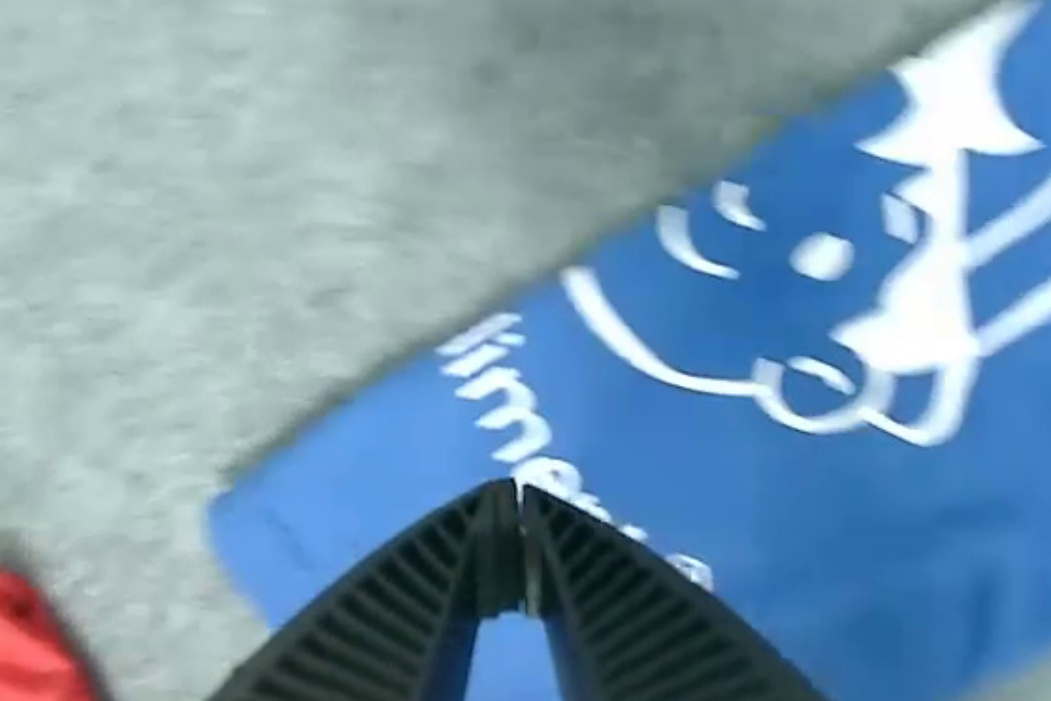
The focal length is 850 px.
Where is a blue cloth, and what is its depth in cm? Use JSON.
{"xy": [861, 383], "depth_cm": 20.6}
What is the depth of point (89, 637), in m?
0.233
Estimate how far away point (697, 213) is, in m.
0.201
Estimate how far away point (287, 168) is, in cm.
20.7
